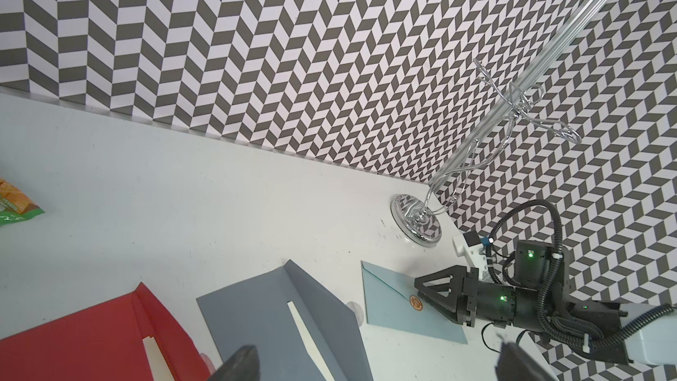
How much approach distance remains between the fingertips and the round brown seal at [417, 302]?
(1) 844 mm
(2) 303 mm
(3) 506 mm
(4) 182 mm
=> 2
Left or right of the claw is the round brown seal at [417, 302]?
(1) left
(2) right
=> 2
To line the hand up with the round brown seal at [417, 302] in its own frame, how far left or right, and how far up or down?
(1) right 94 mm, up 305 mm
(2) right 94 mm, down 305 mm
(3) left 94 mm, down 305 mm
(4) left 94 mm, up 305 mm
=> 2
